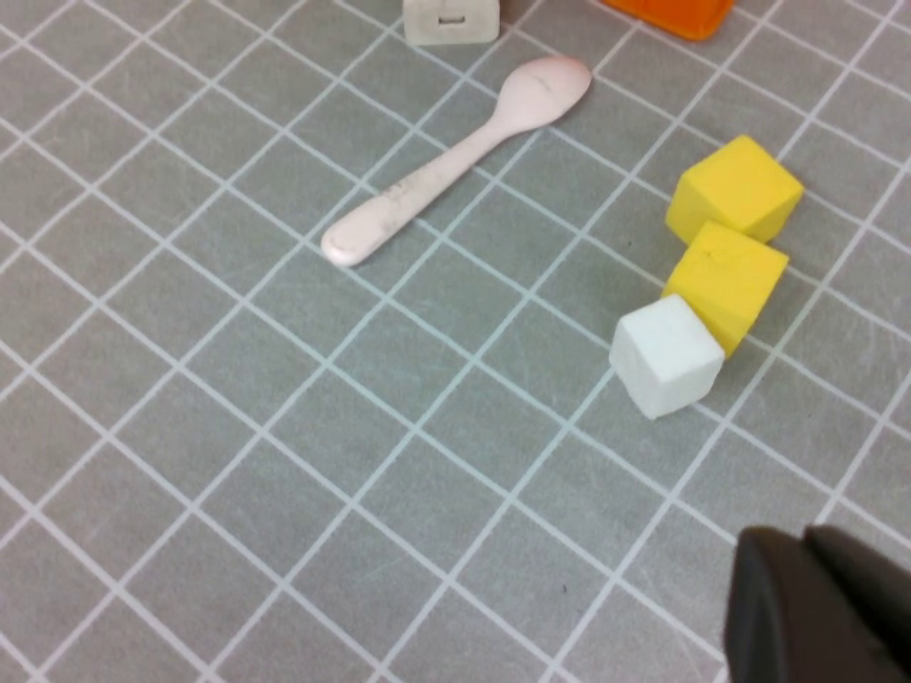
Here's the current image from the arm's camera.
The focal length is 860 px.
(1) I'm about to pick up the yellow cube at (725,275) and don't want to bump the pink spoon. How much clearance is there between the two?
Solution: 9.6 centimeters
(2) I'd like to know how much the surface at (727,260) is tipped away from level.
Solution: 1°
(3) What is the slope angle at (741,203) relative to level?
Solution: 2°
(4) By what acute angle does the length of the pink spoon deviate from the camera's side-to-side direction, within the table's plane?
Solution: 46°
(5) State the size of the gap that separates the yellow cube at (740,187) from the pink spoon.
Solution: 7.1 centimeters
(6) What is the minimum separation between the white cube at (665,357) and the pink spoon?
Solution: 10.7 centimeters
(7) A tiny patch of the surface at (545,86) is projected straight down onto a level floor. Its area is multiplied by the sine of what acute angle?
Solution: 85°
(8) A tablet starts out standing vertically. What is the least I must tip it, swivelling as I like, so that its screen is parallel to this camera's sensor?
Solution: 66°
